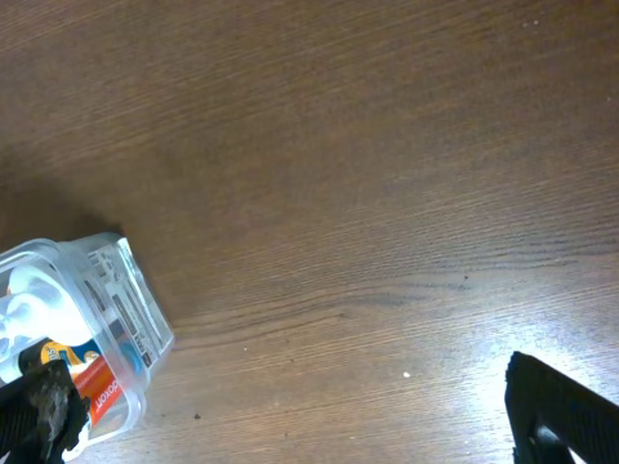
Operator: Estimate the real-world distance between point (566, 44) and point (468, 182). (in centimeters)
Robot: 10.8
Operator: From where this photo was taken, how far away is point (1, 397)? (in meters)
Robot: 0.069
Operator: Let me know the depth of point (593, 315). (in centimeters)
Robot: 32.8
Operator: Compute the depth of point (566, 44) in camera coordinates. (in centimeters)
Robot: 29.2
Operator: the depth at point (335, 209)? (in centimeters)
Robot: 31.9
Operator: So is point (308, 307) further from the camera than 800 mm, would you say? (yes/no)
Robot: No.
